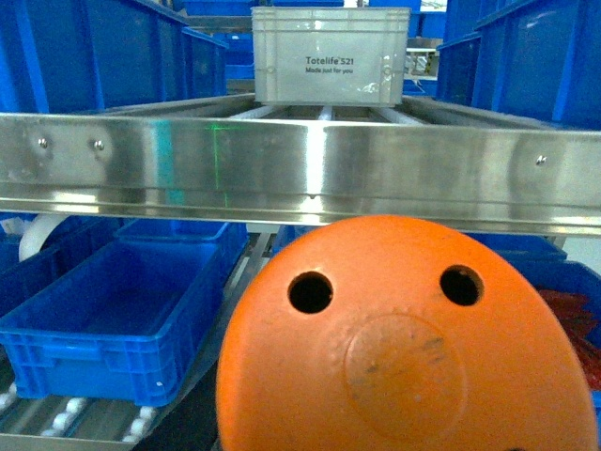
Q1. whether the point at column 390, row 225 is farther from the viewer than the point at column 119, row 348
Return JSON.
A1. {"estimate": false}

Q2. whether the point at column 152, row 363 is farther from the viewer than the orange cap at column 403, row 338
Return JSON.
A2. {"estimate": true}

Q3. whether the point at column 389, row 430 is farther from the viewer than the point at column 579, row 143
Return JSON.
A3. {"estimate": false}

